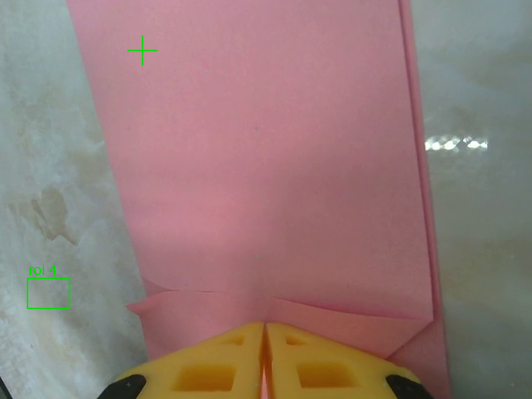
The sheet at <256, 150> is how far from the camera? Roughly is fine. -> 8 centimeters.
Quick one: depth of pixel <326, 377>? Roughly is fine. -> 7 centimeters.
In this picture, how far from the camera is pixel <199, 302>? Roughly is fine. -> 11 centimeters.
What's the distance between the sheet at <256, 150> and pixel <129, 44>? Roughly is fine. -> 6 centimeters.
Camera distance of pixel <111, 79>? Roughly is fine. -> 11 centimeters.
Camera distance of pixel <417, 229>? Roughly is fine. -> 6 centimeters.
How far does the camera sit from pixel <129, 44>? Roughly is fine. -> 10 centimeters.
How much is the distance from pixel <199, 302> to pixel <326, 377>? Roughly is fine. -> 5 centimeters.
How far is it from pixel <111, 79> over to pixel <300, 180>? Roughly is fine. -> 8 centimeters.
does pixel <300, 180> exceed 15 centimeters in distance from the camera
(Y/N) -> N.
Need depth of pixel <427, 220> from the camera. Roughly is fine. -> 6 centimeters.
